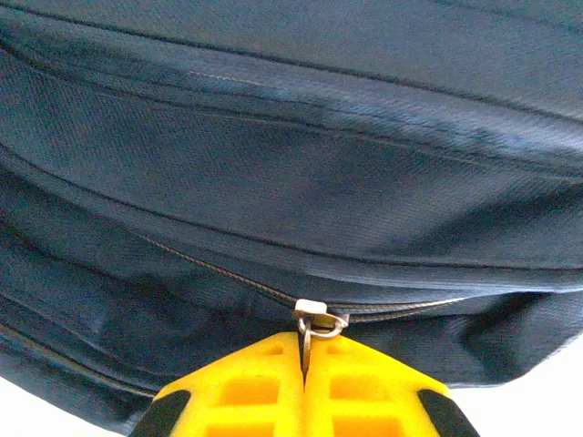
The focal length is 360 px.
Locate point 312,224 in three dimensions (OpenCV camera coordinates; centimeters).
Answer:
(0.4, 0.1, 8.4)

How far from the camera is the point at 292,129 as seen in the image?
0.260 feet

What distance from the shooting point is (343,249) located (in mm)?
84

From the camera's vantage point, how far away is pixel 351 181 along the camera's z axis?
0.083 metres

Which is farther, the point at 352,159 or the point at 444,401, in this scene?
the point at 352,159

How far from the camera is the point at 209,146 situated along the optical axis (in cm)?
8.3

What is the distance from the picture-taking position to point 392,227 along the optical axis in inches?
3.32

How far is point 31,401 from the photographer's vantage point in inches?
6.14

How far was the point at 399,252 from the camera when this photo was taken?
8.6 centimetres

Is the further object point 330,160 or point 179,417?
point 330,160

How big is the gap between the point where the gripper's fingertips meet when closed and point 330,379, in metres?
0.026

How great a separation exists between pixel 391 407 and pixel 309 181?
0.049 metres

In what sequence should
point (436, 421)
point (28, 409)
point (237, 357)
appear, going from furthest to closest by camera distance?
point (28, 409) → point (237, 357) → point (436, 421)

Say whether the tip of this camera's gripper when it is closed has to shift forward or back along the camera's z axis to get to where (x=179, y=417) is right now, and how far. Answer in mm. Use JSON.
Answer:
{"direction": "back", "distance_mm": 37}

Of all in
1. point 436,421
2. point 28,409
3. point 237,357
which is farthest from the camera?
point 28,409

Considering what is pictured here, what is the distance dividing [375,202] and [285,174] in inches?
0.86

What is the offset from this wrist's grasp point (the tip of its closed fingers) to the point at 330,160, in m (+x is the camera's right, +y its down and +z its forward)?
(0.006, -0.048, -0.011)

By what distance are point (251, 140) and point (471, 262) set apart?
0.059 metres

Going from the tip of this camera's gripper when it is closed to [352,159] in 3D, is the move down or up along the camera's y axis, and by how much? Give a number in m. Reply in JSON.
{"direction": "up", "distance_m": 0.048}

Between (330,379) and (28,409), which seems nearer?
(330,379)

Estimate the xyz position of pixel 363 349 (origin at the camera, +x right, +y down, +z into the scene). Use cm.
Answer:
(1.5, 2.9, 7.8)

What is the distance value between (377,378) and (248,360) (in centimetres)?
2.6

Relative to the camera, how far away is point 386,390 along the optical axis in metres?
0.064

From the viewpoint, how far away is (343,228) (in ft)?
0.276

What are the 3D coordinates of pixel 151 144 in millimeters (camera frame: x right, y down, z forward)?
(-34, -18, 84)

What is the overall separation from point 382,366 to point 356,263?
0.024 m
